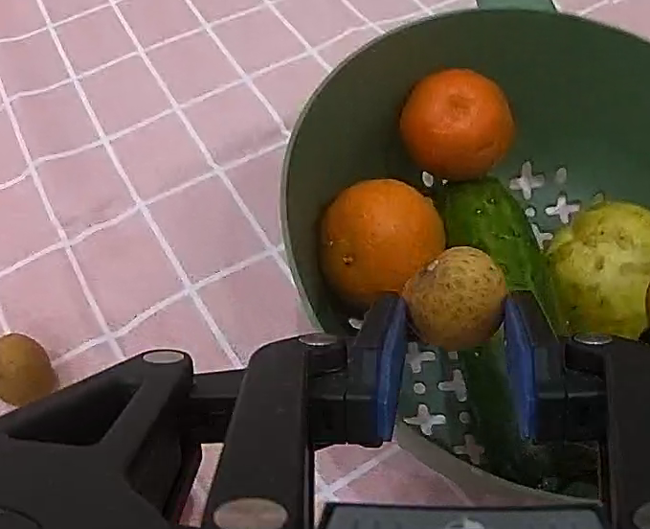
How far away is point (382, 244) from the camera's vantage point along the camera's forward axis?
0.239 metres

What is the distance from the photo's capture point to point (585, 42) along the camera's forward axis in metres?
0.272

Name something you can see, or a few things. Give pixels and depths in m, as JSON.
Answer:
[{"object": "small brown longan", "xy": [458, 310], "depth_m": 0.146}, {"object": "pink cloth", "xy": [28, 36], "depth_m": 0.357}, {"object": "pale green guava", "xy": [604, 266], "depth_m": 0.234}, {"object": "green bowl", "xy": [614, 75], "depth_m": 0.276}]

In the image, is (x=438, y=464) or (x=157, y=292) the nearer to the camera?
(x=438, y=464)

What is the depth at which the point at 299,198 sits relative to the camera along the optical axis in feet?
0.751

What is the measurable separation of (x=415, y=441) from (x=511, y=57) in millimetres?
171

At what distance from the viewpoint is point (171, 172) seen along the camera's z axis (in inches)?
12.48

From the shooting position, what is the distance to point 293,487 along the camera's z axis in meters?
0.073

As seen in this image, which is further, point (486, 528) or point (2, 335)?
point (2, 335)

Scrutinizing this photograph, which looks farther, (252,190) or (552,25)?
(252,190)

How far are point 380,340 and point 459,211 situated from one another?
14.8 cm

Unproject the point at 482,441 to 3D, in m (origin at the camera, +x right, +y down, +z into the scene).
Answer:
(0.043, 0.051, 0.196)

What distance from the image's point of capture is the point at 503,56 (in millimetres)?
278

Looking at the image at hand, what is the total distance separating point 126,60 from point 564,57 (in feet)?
0.718

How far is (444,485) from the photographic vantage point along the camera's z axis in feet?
0.820

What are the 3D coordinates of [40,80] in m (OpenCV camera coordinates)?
(-0.151, -0.087, 0.341)

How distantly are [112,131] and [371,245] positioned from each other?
15.7 centimetres

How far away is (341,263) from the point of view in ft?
0.808
